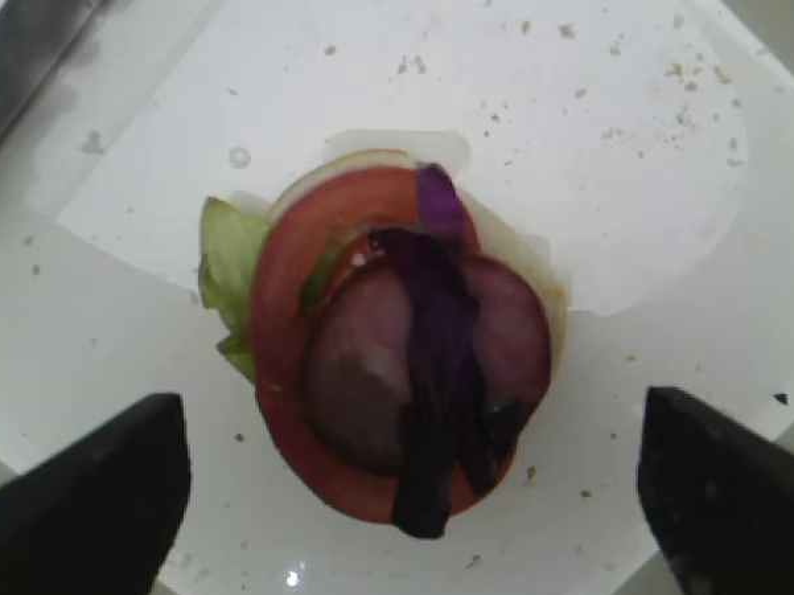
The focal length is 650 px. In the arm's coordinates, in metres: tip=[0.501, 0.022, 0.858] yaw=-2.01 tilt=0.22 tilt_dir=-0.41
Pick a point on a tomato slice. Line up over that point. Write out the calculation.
Tomato slice: at (373, 195)
Where the gripper would land: (415, 392)
Gap right in the picture ≈ -0.010 m
Gap up in the picture ≈ 0.045 m
Picture right, in the arm's axes = (cos(yaw), sin(yaw)) = (cos(-2.01), sin(-2.01)) = (-0.425, -0.905)
Picture up, in the arm's axes = (-sin(yaw), cos(yaw)) = (0.905, -0.425)
Move = gap right × picture right + gap up × picture up = -0.010 × (-0.425, -0.905) + 0.045 × (0.905, -0.425) = (0.045, -0.010) m
Target = tip + move = (0.501, 0.022) + (0.045, -0.010) = (0.546, 0.012) m
Distance to move = √(0.045² + (-0.010)²) = 0.046 m
Lined up before the move (within 0.02 m)? 0.046 ≥ 0.02, so no
